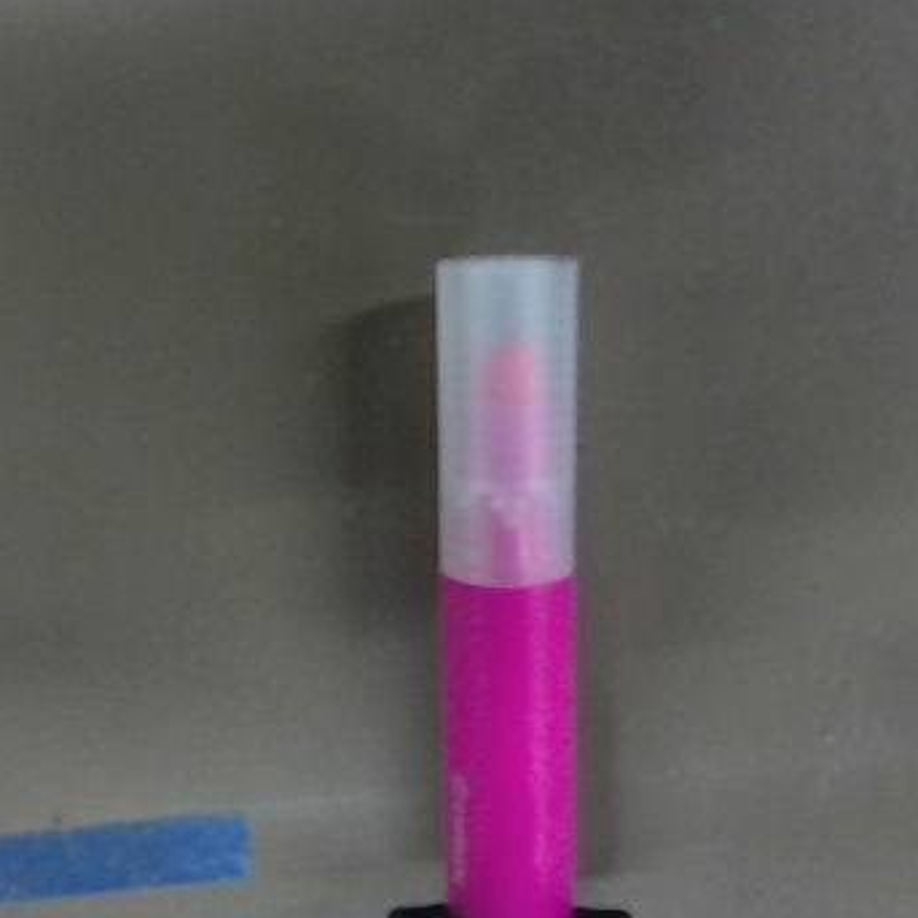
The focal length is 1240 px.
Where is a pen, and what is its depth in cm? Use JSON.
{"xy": [503, 307], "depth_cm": 13.8}
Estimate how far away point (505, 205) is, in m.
0.150
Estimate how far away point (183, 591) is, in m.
0.161
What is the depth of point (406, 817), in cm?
16.7
